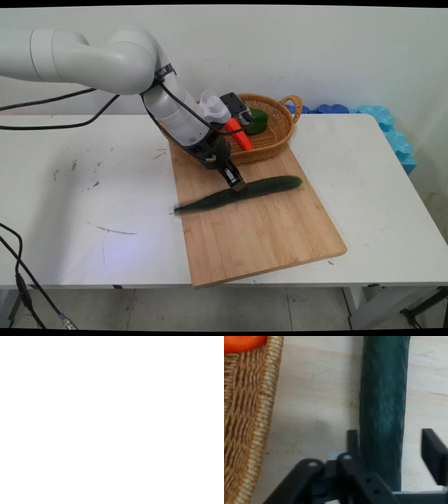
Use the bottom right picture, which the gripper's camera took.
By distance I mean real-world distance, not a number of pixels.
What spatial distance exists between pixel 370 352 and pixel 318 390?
0.060 meters

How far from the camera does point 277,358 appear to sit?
192 millimetres

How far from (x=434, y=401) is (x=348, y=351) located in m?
0.091

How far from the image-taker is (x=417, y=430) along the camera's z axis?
0.267 meters

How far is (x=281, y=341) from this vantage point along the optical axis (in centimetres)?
19.4

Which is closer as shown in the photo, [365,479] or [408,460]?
[365,479]

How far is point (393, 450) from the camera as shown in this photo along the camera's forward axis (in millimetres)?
224

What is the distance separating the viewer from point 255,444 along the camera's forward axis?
0.182 metres

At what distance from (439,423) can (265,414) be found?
160 mm

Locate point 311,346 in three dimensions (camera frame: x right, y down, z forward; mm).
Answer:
(-22, -67, 271)

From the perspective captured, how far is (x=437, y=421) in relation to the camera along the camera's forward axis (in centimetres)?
26.9

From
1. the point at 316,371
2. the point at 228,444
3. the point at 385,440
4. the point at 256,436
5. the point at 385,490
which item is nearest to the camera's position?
the point at 385,490

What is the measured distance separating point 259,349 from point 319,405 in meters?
0.070

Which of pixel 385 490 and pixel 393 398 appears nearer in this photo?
pixel 385 490

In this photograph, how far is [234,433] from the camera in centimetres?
24.8

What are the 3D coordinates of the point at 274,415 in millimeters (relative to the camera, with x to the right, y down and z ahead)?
(-53, -4, 262)

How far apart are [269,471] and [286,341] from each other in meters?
0.117

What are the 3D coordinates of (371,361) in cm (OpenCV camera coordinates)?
(2.8, -4.6, 23.3)

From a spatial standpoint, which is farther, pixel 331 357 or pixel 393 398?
pixel 331 357

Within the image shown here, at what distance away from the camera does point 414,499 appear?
0.114 meters

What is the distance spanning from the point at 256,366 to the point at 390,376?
112 millimetres

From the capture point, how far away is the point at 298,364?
26.9 cm

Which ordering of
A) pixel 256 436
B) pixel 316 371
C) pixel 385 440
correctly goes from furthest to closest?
1. pixel 316 371
2. pixel 385 440
3. pixel 256 436
